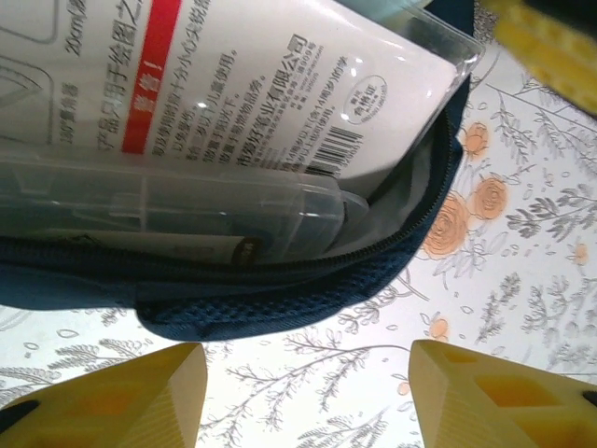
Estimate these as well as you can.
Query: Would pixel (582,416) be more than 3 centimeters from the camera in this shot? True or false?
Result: True.
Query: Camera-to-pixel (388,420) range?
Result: 22 centimeters.
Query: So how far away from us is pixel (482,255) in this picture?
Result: 23 centimeters.
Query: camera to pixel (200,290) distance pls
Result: 10 centimeters.
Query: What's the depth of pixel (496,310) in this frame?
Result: 24 centimeters.
